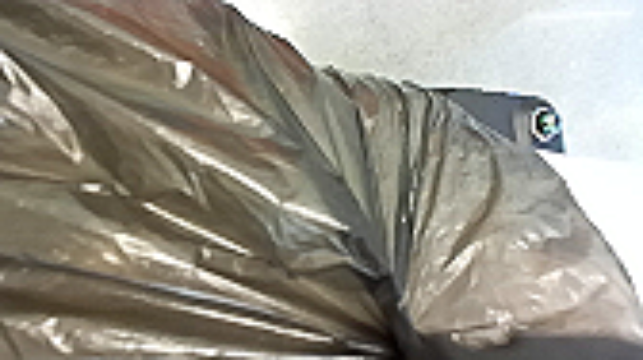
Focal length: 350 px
Which is the closer of the two, the point at (495, 296) or the point at (407, 155)? Return JSON.

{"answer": "point at (495, 296)"}

How far does the camera sit from the point at (396, 178)? Use centimetres. Return JSON.

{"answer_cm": 13.7}

What's the depth to the point at (396, 243)? Use centimetres. Return JSON.

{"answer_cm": 12.7}

In the actual world, the point at (407, 155) is how far from the point at (396, 178)? Use centimetres. Return JSON.

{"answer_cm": 1.2}

distance camera the point at (331, 59)
Use centimetres. Return JSON.

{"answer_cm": 82.1}

Quick one: depth of the point at (376, 224)? Use centimetres. Return JSON.

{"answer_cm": 12.7}

I'd like the distance from the camera to the point at (373, 273). Use centimetres. Return JSON.

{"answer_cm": 12.2}

If I drew a straight line from the point at (495, 296) to the point at (331, 59), how long would it be? Use centimetres. Return JSON.

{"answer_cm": 77.3}

